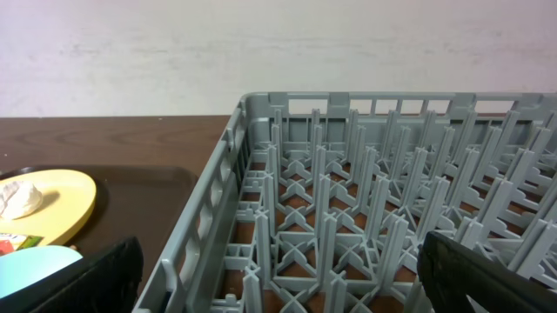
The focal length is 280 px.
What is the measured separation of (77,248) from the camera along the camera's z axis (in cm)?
30.4

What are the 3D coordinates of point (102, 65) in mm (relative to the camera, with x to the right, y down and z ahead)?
(-350, -181, 564)

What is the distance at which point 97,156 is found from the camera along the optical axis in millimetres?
477

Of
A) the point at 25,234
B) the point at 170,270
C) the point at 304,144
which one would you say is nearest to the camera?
the point at 170,270

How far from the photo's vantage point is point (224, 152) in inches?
11.70

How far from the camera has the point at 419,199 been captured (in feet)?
1.133

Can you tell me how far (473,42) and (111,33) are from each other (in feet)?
2.228

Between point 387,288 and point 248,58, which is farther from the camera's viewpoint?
point 248,58

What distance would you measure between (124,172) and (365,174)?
34.0cm

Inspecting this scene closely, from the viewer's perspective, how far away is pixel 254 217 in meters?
0.330

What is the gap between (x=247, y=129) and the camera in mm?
428

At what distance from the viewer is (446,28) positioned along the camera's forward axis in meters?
0.511

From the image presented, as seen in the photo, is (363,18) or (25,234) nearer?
(25,234)

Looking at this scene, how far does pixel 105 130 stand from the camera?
56.0 cm

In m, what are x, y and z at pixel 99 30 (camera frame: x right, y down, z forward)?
(-0.334, -0.236, 0.530)

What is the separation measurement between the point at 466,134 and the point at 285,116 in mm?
275

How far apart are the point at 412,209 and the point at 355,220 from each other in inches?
2.72
